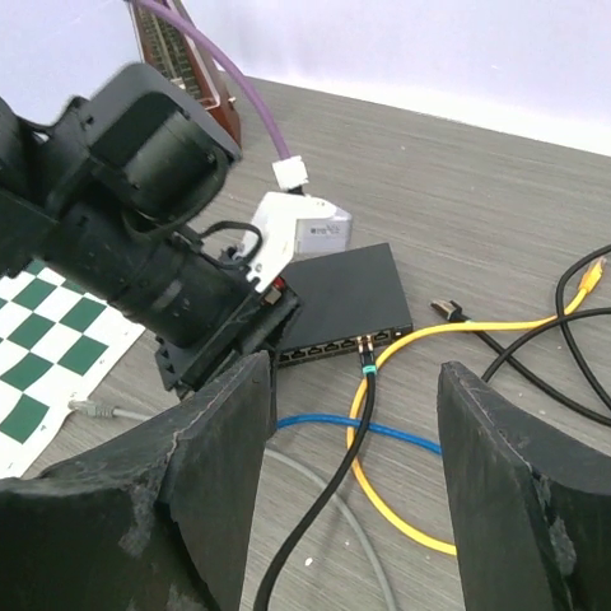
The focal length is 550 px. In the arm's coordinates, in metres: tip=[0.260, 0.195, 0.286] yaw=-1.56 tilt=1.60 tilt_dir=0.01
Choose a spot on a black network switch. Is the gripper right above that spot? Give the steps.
Black network switch: pixel (349, 284)
Spot straight below the gripper: (410, 608)
Error right in the image ≈ -0.038 m
Error up in the image ≈ 0.259 m
Image right, in the arm's axes = (cos(yaw), sin(yaw)) = (cos(-1.56), sin(-1.56)) = (0.011, -1.000)
Image up, in the arm's axes = (-sin(yaw), cos(yaw)) = (1.000, 0.011)
Move = error right · image right + error up · image up = -0.038 · (0.011, -1.000) + 0.259 · (1.000, 0.011) = (0.259, 0.041) m
Target = tip + move = (0.260, 0.195) + (0.259, 0.041) = (0.519, 0.236) m
Distance to move = √(0.259² + 0.041²) = 0.262 m
Lined up (within 0.02 m)? 0.262 ≥ 0.02, so no
